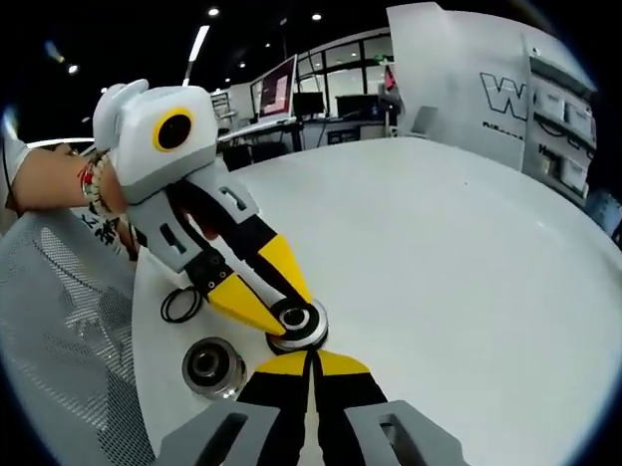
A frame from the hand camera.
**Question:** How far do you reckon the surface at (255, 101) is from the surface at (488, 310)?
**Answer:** 589.3 cm

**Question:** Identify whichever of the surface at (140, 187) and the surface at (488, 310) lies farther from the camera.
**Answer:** the surface at (488, 310)

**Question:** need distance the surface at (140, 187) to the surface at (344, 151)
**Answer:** 59.8 cm

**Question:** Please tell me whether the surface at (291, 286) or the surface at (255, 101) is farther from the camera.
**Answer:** the surface at (255, 101)

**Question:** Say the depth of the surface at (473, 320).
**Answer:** 11.9 cm

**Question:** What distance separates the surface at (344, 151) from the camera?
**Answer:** 60.5 cm

